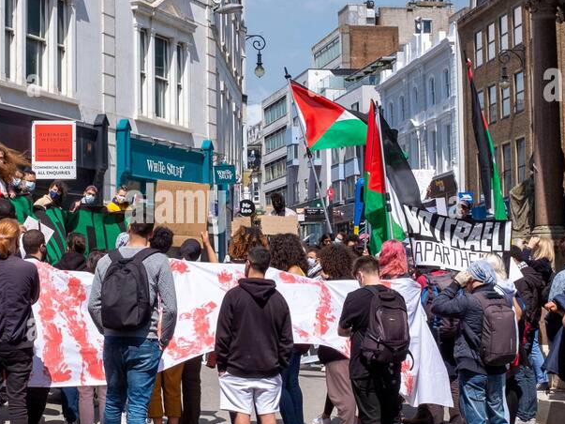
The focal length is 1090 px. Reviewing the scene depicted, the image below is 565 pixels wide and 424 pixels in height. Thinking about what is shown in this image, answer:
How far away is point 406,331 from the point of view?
897 centimetres

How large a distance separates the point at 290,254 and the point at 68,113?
51.4 feet

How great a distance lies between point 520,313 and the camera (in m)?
11.8

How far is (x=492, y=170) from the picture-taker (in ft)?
57.4

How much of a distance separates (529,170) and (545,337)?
7442 millimetres

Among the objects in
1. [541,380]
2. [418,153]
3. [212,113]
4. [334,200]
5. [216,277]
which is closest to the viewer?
[216,277]

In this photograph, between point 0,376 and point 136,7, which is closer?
point 0,376

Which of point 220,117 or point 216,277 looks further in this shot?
point 220,117

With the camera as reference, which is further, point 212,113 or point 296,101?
point 212,113

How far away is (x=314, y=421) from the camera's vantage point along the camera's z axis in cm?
1212

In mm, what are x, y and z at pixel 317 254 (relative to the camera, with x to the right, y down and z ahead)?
(453, 568, 14619)

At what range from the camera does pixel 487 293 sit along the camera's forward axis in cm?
941

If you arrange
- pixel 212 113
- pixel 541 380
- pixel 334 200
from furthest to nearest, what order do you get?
pixel 334 200
pixel 212 113
pixel 541 380

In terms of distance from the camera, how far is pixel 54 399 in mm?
12166

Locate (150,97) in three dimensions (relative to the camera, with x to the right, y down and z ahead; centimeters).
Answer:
(-358, -311, 2957)

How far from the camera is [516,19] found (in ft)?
157

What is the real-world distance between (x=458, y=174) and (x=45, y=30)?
35.4m

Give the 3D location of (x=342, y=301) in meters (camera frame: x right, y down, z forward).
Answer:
(0.58, 0.87, 10.67)

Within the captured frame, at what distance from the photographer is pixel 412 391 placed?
399 inches

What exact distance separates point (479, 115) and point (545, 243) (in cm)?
475

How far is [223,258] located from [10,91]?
13.2 meters

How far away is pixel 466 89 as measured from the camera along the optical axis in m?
55.1

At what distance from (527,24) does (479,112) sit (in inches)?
1099
